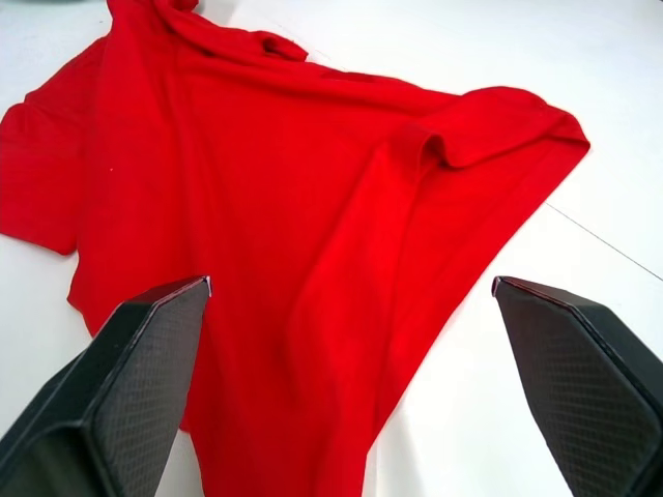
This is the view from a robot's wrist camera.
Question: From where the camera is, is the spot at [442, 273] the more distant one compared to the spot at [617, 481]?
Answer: Yes.

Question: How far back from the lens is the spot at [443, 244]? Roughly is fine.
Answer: 22cm.

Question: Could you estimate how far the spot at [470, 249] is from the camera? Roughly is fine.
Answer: 22cm.

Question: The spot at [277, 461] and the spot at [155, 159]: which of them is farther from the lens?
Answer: The spot at [155, 159].

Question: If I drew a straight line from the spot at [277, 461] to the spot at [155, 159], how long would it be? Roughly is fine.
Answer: 19cm.

